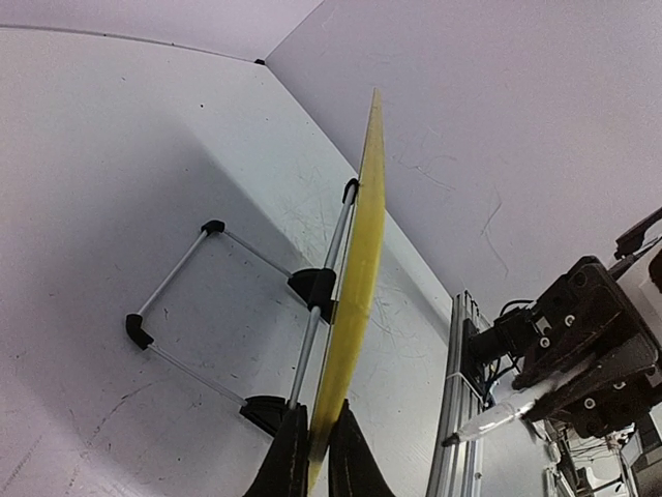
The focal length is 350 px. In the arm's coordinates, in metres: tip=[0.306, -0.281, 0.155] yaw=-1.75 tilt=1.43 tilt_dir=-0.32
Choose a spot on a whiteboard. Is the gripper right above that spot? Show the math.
Whiteboard: pixel (366, 239)
Going straight down, the gripper lands at: (149, 477)
Error right in the picture ~ -0.033 m (measured in the arm's xy plane; from this camera angle, the point appears right of the landing spot)
Error up in the picture ~ 0.012 m
Picture right, in the arm's axes = (cos(yaw), sin(yaw)) = (cos(-1.75), sin(-1.75)) = (-0.178, -0.984)
Picture up, in the arm's axes = (-sin(yaw), cos(yaw)) = (0.984, -0.178)
Move = error right * picture right + error up * picture up = -0.033 * (-0.178, -0.984) + 0.012 * (0.984, -0.178) = (0.018, 0.030) m
New position = tip + move = (0.306, -0.281) + (0.018, 0.030) = (0.324, -0.251) m
Distance to move = sqrt(0.018**2 + 0.030**2) = 0.035 m
Lined up (within 0.02 m)? 0.035 >= 0.02, so no
